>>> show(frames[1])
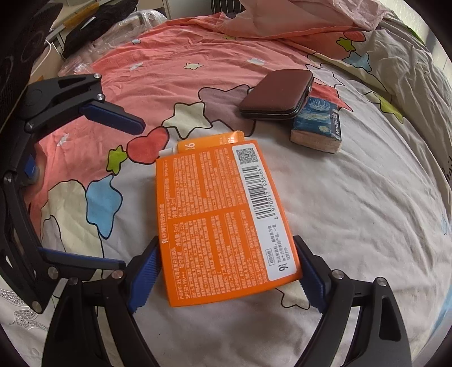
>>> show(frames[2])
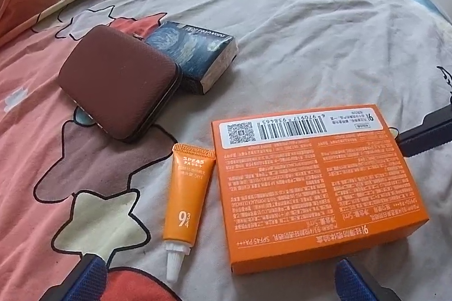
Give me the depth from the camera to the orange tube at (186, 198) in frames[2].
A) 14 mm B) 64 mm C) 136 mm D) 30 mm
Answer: C)
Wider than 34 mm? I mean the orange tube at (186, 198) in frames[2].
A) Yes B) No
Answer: B)
